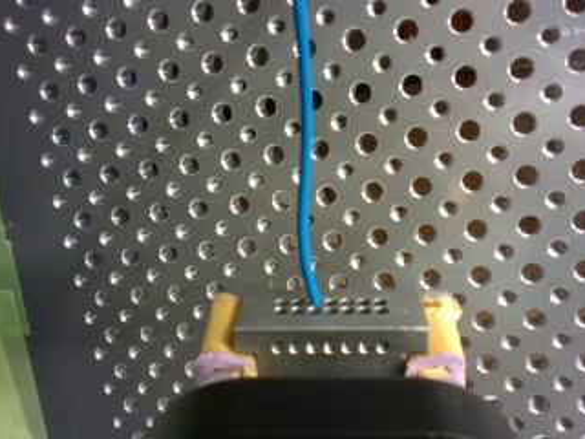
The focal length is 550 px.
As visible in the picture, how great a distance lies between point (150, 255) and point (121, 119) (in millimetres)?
63

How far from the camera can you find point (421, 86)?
21.6cm

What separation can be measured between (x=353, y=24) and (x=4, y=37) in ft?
0.52

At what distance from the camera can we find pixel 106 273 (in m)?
0.27

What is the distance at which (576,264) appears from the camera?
21.6 cm

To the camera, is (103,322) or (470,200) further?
(103,322)

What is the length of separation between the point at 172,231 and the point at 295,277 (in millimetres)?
61

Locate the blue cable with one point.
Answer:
[304, 156]

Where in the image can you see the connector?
(329,335)

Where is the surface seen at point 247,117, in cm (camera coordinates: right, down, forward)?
(-1.9, -4.3, 23.5)

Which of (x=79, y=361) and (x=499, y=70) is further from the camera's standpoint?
(x=79, y=361)

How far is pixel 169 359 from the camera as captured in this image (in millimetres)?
277

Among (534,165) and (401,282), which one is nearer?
(534,165)

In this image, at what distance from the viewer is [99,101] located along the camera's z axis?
252 mm

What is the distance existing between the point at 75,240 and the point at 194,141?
0.08 m

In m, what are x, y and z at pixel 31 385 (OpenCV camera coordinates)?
(-0.140, 0.090, 0.305)

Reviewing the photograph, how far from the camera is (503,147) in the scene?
210 millimetres

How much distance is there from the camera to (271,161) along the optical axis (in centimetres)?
23.8

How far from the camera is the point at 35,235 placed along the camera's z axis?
11.01 inches
